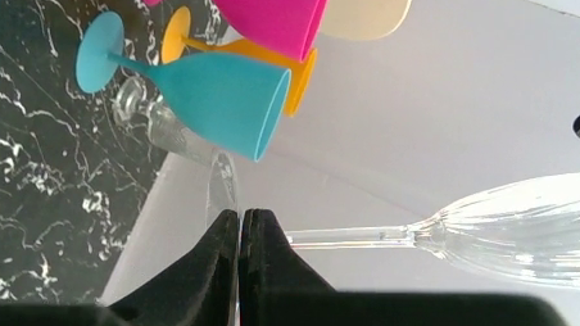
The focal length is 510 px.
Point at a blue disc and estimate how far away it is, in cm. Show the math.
Location: (104, 37)
Opposite edges: (87, 92), (112, 12)
Span in the image = √((112 - 87)² + (92 - 12)²) = 84 px
Real span ≈ 7.5 cm
Depth = focal length · real span / span in the image = 510 · 7.5 / 84 = 45.5 cm
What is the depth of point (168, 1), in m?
0.552
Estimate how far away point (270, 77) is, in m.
0.399
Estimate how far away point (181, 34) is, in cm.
61.5
